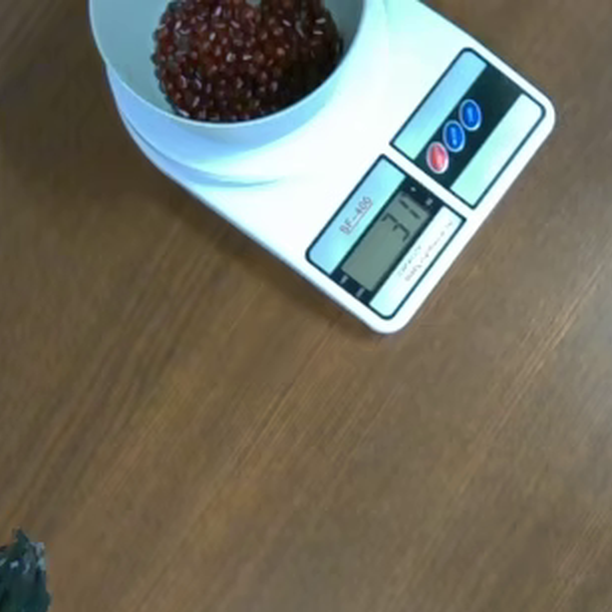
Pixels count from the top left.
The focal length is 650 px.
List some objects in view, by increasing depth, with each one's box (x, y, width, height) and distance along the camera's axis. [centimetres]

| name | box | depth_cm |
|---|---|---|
| white bowl | [90, 0, 293, 146] | 29.7 |
| white digital kitchen scale | [110, 0, 444, 333] | 33.3 |

